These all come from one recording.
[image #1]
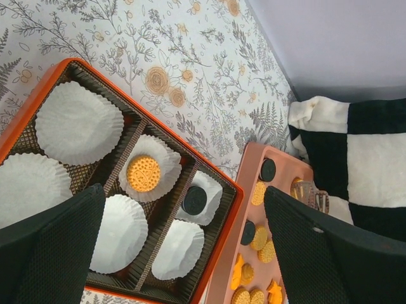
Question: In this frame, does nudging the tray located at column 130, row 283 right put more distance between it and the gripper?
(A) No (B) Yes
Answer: A

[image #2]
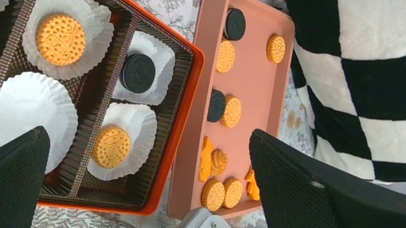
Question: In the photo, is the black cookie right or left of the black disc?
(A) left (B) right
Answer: A

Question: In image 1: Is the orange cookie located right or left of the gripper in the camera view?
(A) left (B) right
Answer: A

